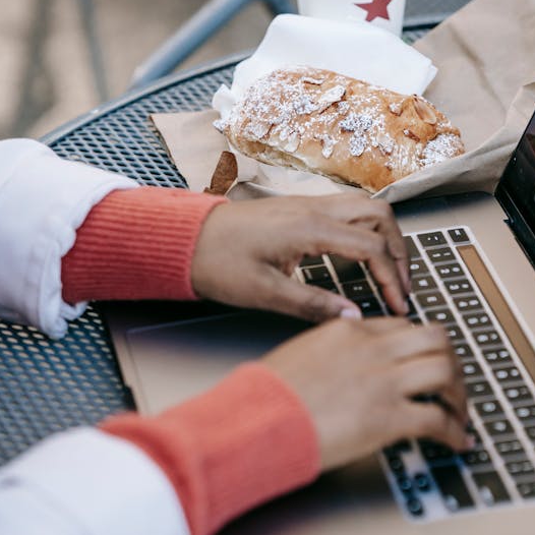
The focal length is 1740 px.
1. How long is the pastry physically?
0.161 meters.
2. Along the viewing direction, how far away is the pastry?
1.153 meters.
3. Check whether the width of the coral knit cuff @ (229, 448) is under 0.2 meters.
Yes.
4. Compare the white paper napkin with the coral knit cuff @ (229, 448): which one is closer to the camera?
The coral knit cuff.
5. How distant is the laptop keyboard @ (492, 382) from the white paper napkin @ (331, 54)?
0.315 meters.
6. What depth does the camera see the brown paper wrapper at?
1.256 meters.
